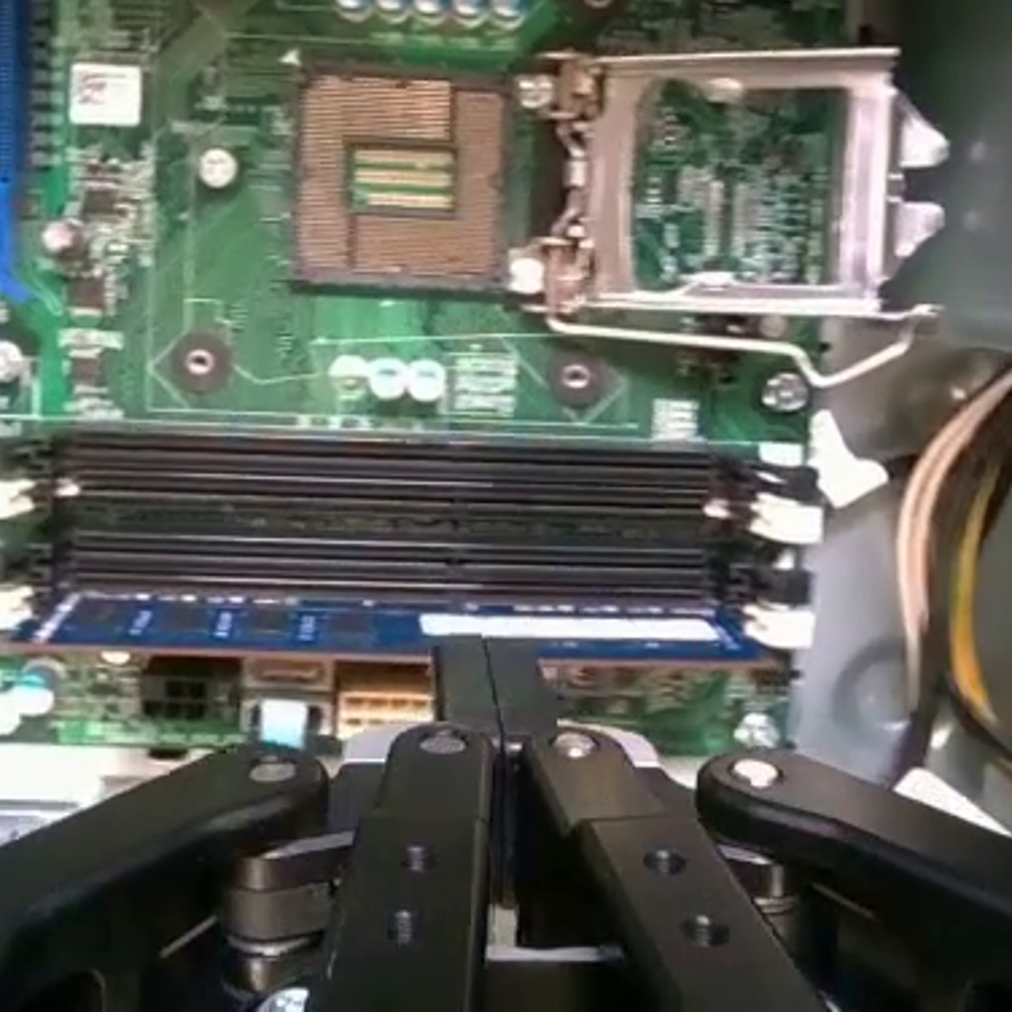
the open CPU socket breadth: 40 mm
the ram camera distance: 197 mm
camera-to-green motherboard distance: 210 mm
